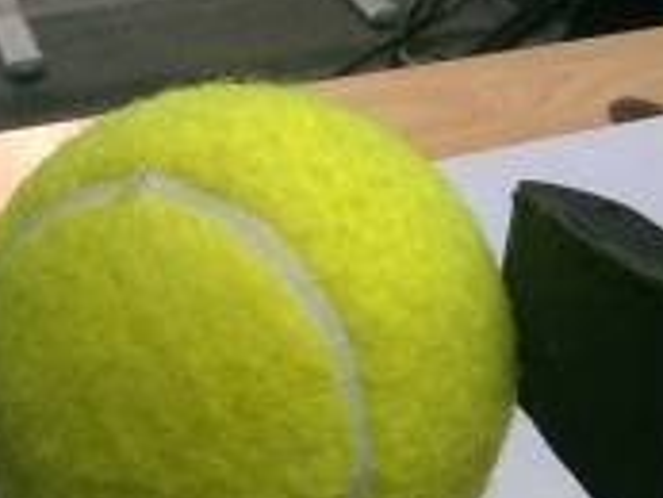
the depth at the spot at pixel <82, 457> in mm?
Answer: 85 mm
the depth at the yellow-green ball near <239, 358> in mm?
Answer: 82 mm
the depth at the spot at pixel <618, 323> in mm?
Answer: 94 mm
the depth at the spot at pixel <511, 5> in mm?
Answer: 2090 mm
the depth at the spot at pixel <488, 373> in mm?
Answer: 99 mm
the depth at the spot at pixel <116, 465> in mm?
Answer: 84 mm
Where along the depth axis is the spot at pixel <185, 258>, counting from the camera in mm?
Answer: 83 mm
What's the camera depth reading for the spot at pixel <143, 331> in mm?
Answer: 83 mm
